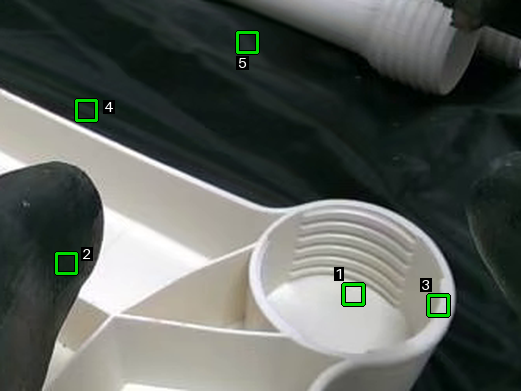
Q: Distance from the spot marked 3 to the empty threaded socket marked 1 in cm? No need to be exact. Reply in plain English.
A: approx 3 cm
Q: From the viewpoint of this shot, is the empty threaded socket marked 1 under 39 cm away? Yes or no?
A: Yes
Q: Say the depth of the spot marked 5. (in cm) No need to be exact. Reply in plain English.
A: 28 cm or so.
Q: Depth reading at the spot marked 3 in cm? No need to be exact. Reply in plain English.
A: Depth: 17 cm.
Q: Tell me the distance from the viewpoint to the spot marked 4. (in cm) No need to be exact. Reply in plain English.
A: Somewhere near 24 cm.
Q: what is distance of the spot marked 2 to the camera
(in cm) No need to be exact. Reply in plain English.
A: The depth is 9 cm.
